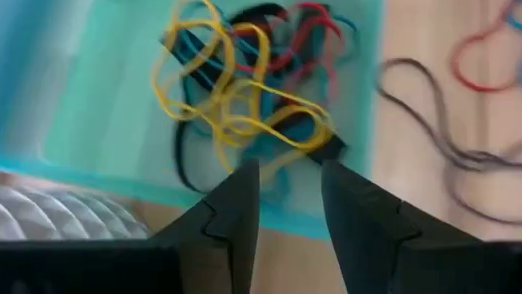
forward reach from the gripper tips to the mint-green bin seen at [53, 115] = 152 mm
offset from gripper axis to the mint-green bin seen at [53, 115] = Left by 182 mm, down by 33 mm
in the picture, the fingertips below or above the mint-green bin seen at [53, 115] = Below
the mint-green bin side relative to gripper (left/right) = Left
